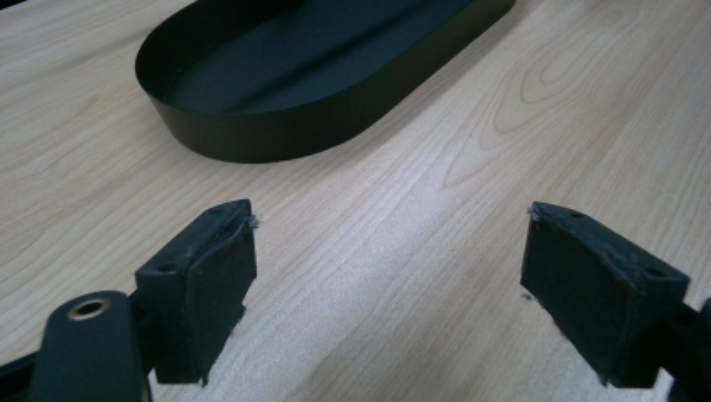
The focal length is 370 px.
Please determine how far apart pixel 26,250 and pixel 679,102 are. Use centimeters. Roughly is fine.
It comes to 32 centimeters.
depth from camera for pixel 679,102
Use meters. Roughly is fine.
0.19 meters, roughly.
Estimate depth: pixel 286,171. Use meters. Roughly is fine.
It's about 0.18 meters away.
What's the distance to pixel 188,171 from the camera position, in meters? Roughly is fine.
Estimated at 0.19 meters.
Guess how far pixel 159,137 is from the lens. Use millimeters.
207 millimeters, roughly.
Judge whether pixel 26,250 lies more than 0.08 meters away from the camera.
yep
